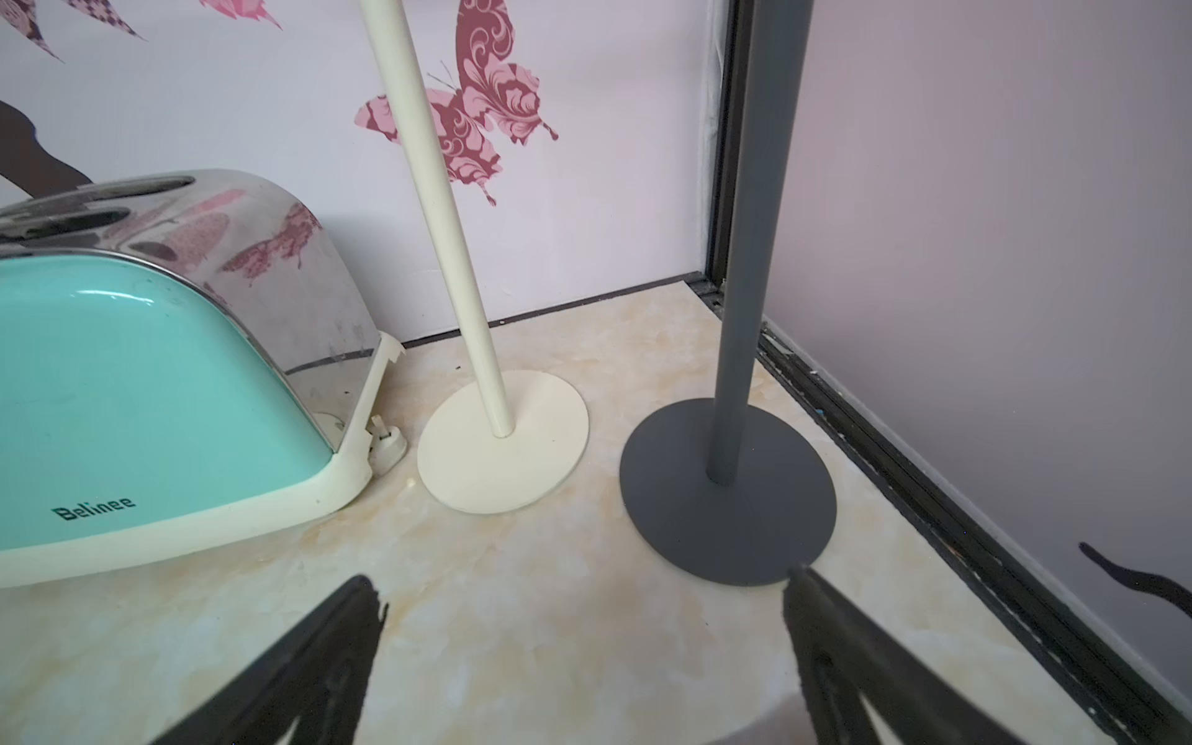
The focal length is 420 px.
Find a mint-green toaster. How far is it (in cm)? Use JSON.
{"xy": [196, 355], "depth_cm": 21.5}
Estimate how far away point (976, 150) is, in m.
0.26
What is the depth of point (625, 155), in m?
0.46
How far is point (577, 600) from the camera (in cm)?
24.3
